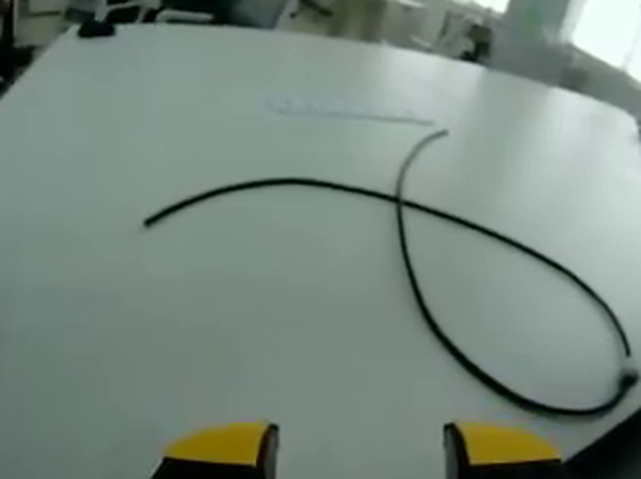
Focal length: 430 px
Distance between pixel 226,218 and pixel 103,321 please
Give it in centimetres. Round it.
=> 16cm.
What is the distance between the camera and pixel 15,282? Give it in centimetres. Round it.
=> 29cm.
Compared with pixel 496,202, is pixel 226,218 closer to the camera? Reply YES or NO.
=> YES.
Is pixel 525,278 out past 20cm from the camera? Reply YES or NO.
=> YES.
What depth does the camera see pixel 329,443 at? Give it in centimetres. Round it.
=> 25cm.
